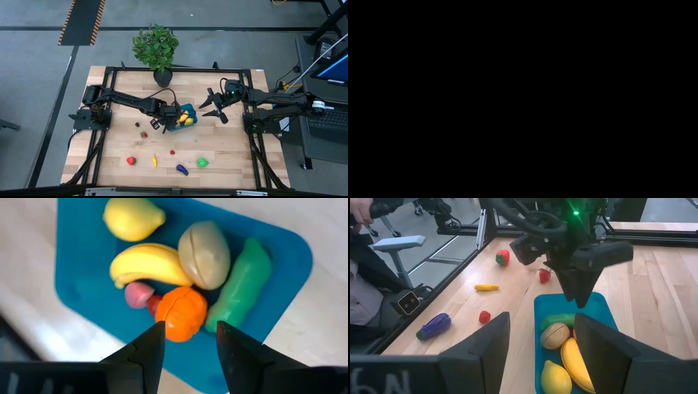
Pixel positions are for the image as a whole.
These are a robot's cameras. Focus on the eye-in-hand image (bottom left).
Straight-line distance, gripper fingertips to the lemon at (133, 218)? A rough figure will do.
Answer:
About 11 centimetres.
